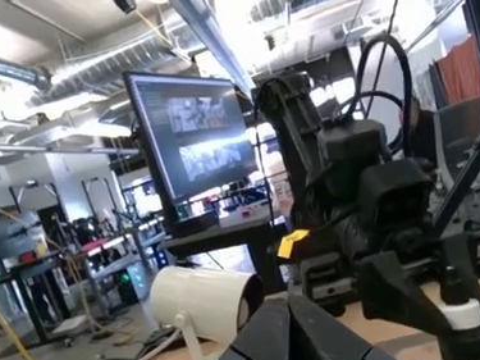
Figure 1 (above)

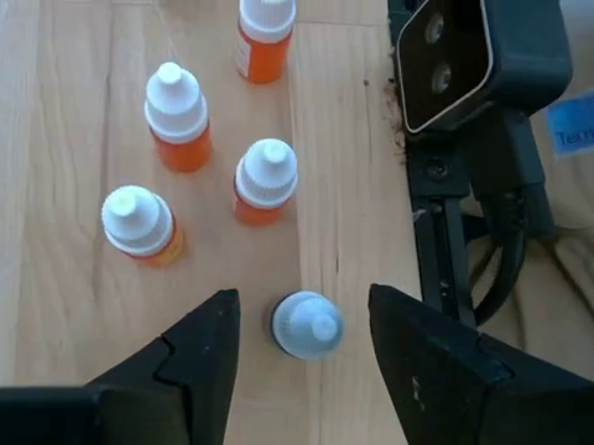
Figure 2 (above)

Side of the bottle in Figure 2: left.
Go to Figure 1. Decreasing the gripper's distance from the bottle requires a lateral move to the right.
